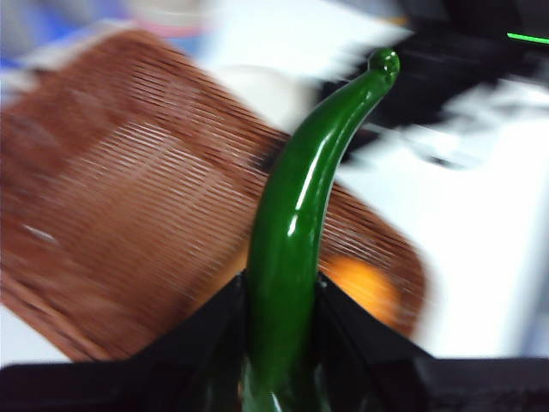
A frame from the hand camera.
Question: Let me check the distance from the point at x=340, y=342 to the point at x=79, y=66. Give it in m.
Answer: ~0.350m.

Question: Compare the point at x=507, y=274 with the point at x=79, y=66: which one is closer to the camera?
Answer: The point at x=79, y=66.

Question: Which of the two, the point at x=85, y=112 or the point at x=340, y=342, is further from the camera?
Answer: The point at x=85, y=112.

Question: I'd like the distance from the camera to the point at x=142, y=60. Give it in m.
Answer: ~0.377m.

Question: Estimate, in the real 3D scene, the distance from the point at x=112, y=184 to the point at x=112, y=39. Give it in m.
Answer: ~0.134m.

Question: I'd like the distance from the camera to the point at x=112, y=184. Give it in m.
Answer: ~0.365m.

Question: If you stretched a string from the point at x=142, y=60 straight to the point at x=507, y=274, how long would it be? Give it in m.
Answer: ~0.481m.

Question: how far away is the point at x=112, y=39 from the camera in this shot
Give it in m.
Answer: ~0.359m.

